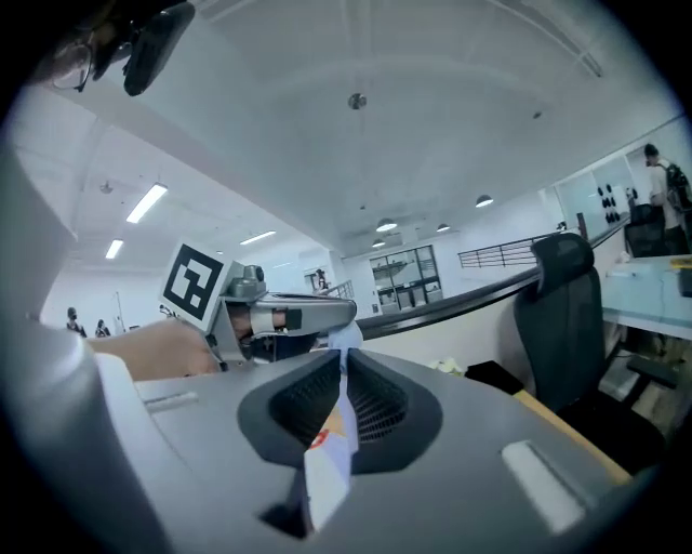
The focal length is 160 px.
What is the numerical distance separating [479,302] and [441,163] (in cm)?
446.2

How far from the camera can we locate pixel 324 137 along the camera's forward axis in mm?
2282

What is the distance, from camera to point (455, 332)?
0.457 m

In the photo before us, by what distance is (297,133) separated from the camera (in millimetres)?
2074

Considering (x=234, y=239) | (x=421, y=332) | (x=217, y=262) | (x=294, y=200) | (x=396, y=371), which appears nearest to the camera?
(x=396, y=371)

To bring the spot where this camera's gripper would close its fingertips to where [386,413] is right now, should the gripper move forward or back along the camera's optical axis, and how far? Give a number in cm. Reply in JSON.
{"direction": "back", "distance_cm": 4.0}

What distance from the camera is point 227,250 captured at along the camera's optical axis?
5.355m

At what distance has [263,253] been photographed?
5.413 meters

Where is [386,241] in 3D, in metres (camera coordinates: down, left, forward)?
(-1.212, -1.713, 6.765)

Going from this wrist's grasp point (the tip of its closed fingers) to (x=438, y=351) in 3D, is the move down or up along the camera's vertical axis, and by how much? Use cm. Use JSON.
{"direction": "down", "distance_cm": 21.1}

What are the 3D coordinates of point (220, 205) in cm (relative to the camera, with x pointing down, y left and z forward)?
(-160.9, 310.2, 328.9)

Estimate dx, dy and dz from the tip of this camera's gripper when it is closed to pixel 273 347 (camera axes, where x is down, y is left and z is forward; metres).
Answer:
(0.029, 0.071, 0.050)

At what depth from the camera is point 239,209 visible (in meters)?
3.747

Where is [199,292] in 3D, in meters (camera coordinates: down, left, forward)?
(0.018, 0.118, 0.105)

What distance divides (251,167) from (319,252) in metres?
4.157

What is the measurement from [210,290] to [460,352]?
653 millimetres

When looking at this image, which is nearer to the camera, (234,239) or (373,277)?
(234,239)

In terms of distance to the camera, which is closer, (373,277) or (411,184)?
(411,184)

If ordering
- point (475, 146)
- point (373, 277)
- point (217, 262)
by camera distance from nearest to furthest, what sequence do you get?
point (217, 262) < point (475, 146) < point (373, 277)

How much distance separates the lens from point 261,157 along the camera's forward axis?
4.588ft

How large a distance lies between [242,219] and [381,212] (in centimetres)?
437.7

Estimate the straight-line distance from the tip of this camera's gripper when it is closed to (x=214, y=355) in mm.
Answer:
107

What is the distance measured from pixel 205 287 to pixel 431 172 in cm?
501.6

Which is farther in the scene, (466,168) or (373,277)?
(373,277)

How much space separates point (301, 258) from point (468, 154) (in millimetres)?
5703

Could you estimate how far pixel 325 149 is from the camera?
2557 millimetres

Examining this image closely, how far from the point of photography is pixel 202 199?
9.315ft
